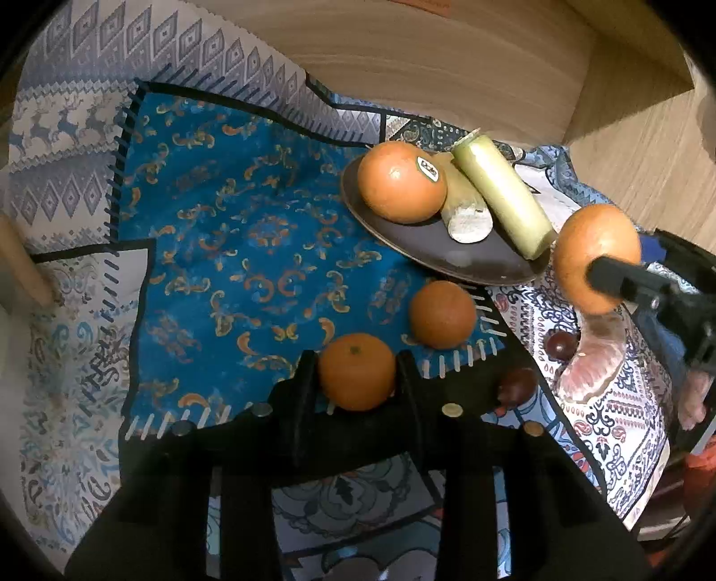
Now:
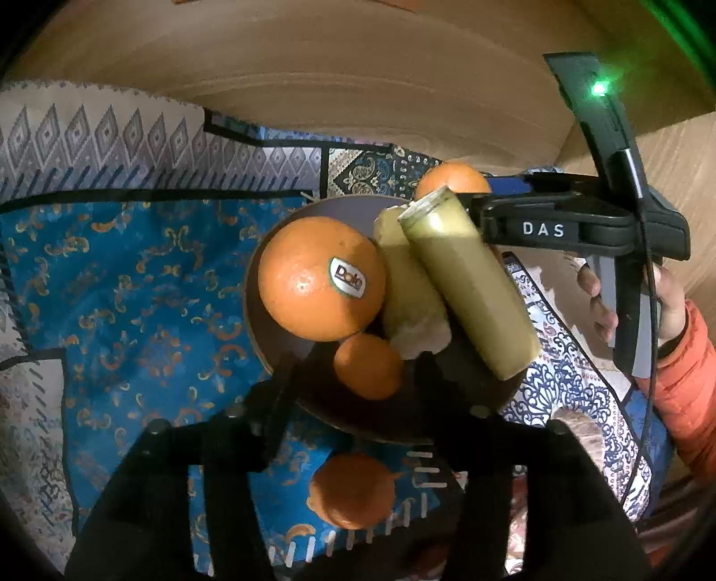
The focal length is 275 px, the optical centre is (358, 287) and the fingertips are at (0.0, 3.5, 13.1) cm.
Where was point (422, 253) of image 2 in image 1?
[466, 167]
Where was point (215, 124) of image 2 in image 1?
[311, 82]
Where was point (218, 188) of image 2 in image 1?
[309, 129]
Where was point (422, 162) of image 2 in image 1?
[455, 132]
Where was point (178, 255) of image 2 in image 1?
[280, 169]
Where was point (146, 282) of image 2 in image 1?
[247, 189]
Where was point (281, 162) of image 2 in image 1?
[350, 121]
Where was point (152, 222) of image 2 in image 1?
[270, 137]
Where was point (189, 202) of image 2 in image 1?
[292, 131]
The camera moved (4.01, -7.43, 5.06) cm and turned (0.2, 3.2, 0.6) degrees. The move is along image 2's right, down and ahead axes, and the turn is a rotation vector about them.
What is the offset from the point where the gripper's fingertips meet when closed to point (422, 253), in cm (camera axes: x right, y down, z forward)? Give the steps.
Match in image 1: (466, 167)
Lens distortion: too large to triangulate
Depth by eye: about 13.9 cm
Right of the camera = (x - centre x) * depth / focal length = (422 - 358) * 13.9 / 275 = 3.2 cm
Down from the camera = (y - centre y) * depth / focal length = (253 - 287) * 13.9 / 275 = -1.7 cm
From the fingertips = (right, down, depth) - fingertips = (3.2, -1.7, 13.9) - (0.0, 3.5, 13.1) = (3.2, -5.2, 0.8) cm
Between the fingers? no
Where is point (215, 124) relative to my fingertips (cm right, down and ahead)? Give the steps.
Match in image 1: (311, 82)
Lens distortion: too large to triangulate
Depth by eye: about 14.2 cm
Right of the camera: about -9.5 cm
Down from the camera: about -10.9 cm
From the fingertips = (right, down, depth) - fingertips = (-9.5, -10.9, 14.2) - (0.0, 3.5, 13.1) = (-9.5, -14.4, 1.1) cm
Between the fingers? no
